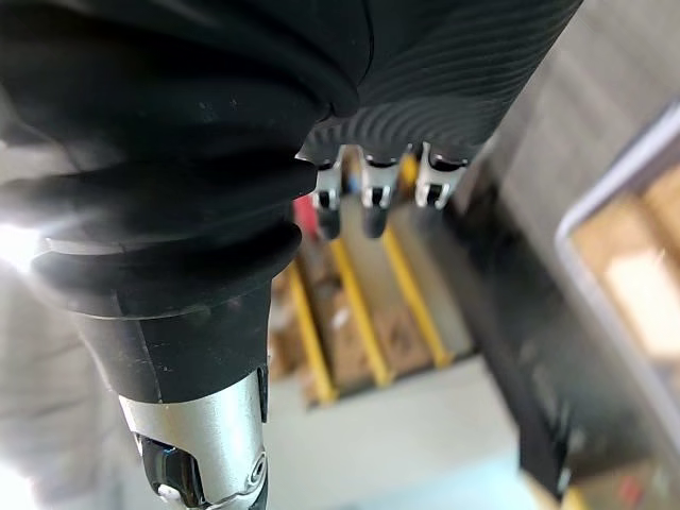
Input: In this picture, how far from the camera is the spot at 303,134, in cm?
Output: About 6.3 centimetres from the camera.
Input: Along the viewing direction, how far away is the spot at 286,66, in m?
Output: It's about 0.048 metres away.
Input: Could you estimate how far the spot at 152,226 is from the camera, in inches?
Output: 2.0 inches, roughly.
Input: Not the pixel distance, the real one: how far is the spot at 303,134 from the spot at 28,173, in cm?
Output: 4.4 centimetres or so.
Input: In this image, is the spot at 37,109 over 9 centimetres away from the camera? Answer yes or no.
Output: No
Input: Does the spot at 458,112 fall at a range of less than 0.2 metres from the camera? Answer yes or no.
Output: Yes
